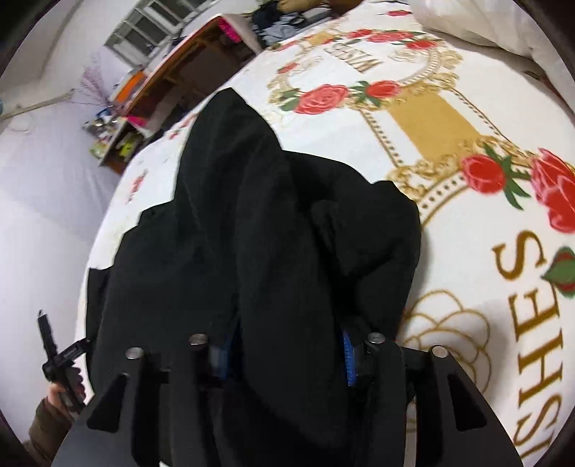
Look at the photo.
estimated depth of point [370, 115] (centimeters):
22.5
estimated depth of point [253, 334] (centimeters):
9.5
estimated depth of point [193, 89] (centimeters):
115.4
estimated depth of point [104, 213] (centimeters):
131.5
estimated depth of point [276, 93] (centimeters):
39.3
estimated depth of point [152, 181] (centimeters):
61.5
